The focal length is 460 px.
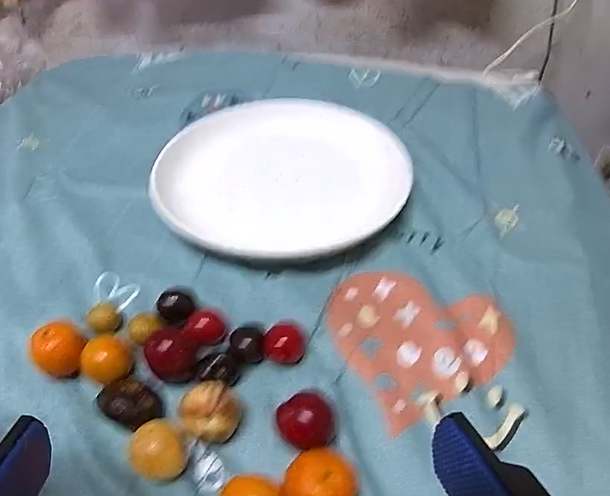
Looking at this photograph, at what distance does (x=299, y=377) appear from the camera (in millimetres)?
315

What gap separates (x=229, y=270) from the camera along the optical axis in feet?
1.264

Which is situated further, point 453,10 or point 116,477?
point 453,10

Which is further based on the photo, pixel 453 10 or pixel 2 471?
pixel 453 10

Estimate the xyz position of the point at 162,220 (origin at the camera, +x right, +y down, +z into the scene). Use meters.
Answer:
(-0.137, -0.028, 0.430)

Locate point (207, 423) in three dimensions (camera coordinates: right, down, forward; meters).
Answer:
(-0.060, 0.110, 0.268)

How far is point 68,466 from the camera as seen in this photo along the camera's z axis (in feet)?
0.839

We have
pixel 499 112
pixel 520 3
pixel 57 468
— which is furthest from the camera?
pixel 520 3

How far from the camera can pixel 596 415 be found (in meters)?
0.276

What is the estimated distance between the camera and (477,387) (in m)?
0.305

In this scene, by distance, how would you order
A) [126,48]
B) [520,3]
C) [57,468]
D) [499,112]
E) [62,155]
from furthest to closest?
[126,48], [520,3], [499,112], [62,155], [57,468]

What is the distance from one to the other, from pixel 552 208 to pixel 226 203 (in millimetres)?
340

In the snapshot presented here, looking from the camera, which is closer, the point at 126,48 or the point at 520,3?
the point at 520,3

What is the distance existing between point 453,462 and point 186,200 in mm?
385

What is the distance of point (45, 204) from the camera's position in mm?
446

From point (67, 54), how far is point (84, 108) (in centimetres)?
79.0

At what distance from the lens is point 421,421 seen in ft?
0.946

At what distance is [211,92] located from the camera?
1.975 ft

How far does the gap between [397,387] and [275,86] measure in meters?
0.458

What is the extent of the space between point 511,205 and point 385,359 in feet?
0.754

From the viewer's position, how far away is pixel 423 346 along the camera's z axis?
1.081ft

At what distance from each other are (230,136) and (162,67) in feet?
0.937

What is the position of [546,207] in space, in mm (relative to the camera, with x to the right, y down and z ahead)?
(256, -47, 435)
